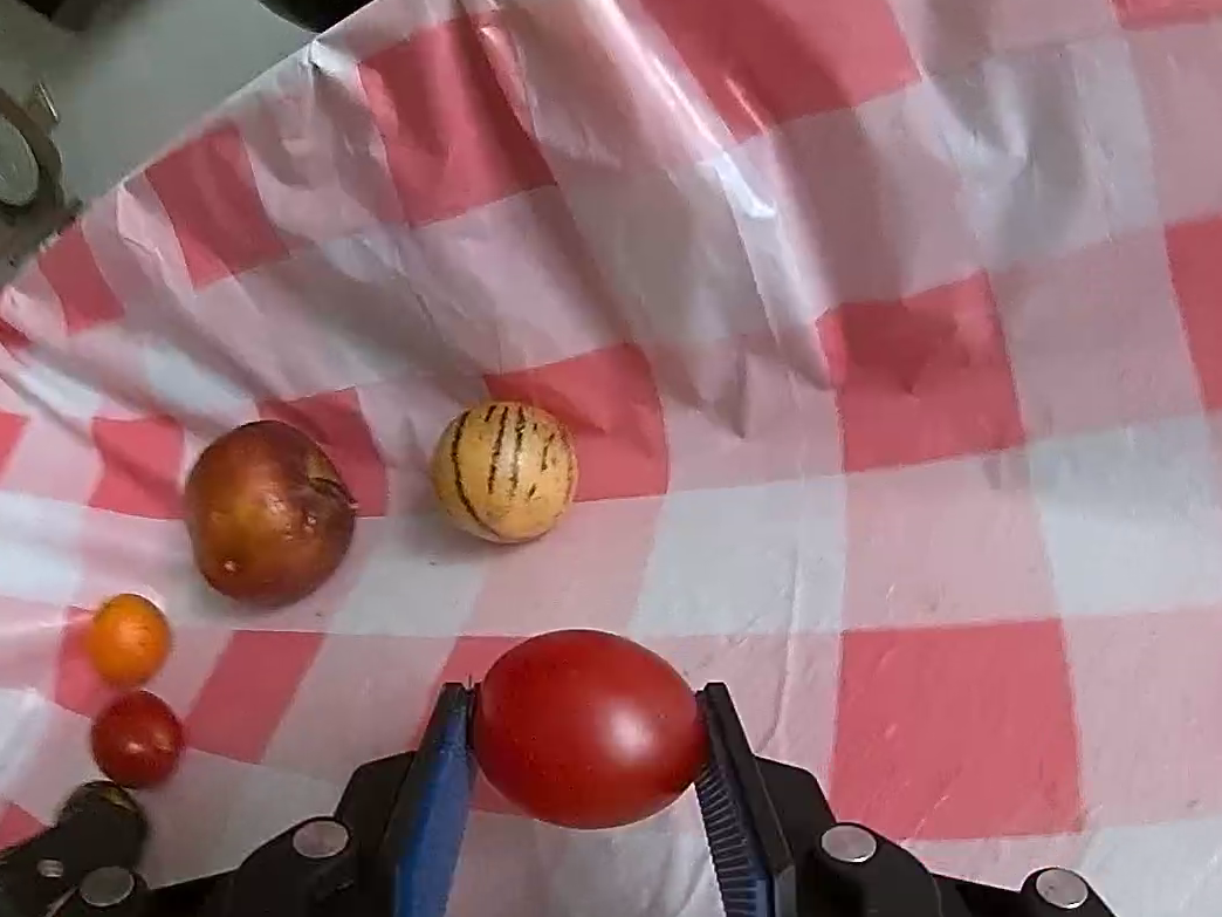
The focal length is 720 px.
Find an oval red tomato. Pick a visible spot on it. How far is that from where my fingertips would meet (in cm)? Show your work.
Where the fingertips would meet: pixel (585, 726), depth ~ 12.9 cm
Oval red tomato: pixel (588, 725), depth ~ 10.0 cm
Ahead = object depth - fingertip depth = 10.0 - 12.9 = -2.9 cm
Right of the fingertips ~ 0.0 cm
Down from the fingertips ~ -0.8 cm
Straight-line distance = sqrt(ahead**2 + right**2 + down**2) = sqrt((-2.9)**2 + 0.0**2 + (-0.8)**2) = 3.0 cm
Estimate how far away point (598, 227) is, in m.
0.185
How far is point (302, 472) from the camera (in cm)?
24.3
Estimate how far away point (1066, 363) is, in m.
0.167
